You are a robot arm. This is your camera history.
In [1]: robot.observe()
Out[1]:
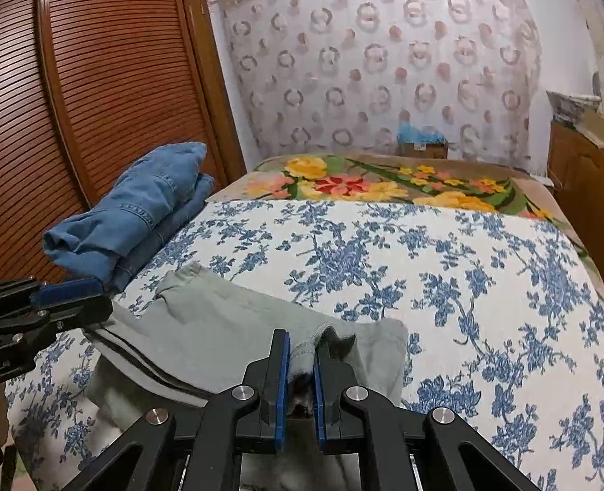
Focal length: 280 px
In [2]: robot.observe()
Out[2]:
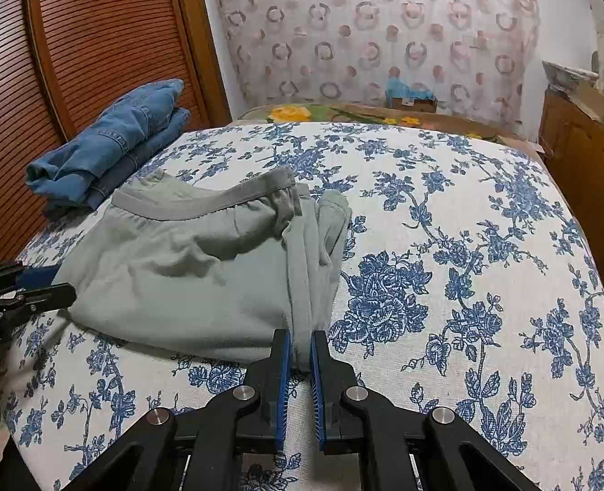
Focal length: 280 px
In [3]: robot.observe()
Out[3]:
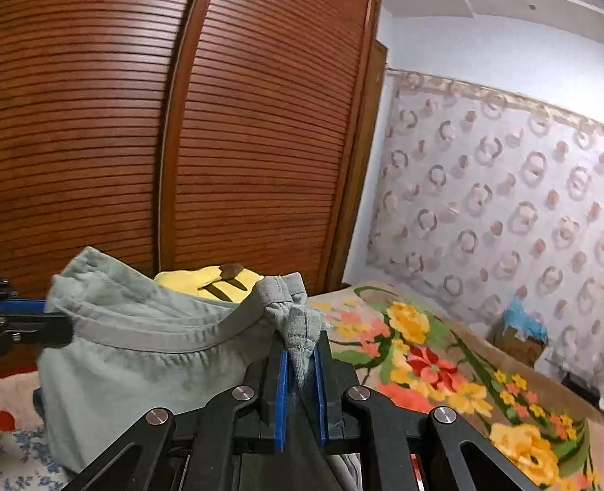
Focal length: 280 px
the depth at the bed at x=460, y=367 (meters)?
0.687 m
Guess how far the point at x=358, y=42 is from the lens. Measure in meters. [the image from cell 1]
1.479 m
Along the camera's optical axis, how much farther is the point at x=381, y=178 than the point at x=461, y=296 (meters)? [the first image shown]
0.891 m
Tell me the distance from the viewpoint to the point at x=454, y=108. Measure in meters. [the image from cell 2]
1.542 m
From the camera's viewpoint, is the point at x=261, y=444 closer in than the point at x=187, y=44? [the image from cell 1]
yep
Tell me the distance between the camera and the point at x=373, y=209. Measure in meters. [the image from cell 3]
2.001 m
